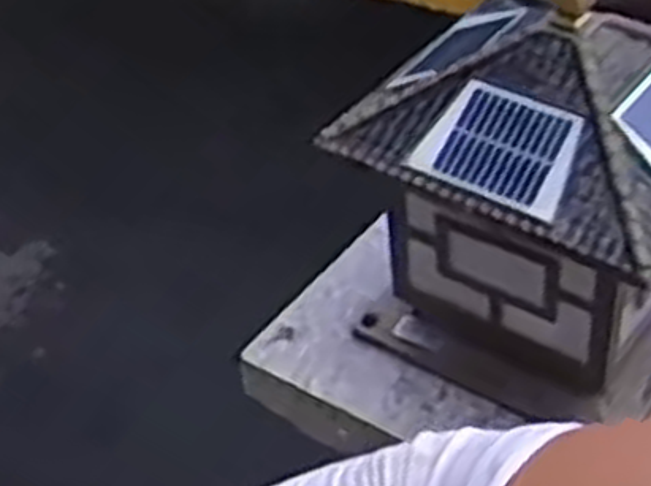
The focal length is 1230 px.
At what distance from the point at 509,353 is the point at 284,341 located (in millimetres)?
171

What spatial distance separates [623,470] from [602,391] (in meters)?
0.45

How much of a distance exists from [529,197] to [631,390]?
213 mm

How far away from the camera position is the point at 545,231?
72.7cm

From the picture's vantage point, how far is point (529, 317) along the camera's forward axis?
2.698ft

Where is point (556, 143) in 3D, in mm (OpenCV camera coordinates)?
(140, -60, 737)

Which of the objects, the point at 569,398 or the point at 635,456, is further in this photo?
the point at 569,398

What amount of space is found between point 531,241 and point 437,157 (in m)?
0.08

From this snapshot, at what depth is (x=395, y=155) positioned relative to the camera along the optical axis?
0.77 meters

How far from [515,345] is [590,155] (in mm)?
182

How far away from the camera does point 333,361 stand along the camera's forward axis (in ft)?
2.96

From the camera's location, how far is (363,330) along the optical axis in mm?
918

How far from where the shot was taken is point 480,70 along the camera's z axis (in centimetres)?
77.8

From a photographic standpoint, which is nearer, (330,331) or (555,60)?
(555,60)

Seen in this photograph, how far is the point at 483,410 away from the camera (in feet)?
2.81

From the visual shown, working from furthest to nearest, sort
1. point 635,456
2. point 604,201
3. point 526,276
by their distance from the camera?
point 526,276, point 604,201, point 635,456

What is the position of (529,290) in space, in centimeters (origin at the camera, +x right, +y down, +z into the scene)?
(13.5, 3.1, 80.4)

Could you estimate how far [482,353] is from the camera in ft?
2.86

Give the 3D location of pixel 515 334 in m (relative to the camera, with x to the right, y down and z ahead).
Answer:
(0.132, 0.064, 0.846)

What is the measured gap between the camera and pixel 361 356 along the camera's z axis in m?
0.90

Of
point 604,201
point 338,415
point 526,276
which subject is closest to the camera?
point 604,201

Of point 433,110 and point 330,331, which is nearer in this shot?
point 433,110

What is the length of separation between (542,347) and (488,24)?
238 mm
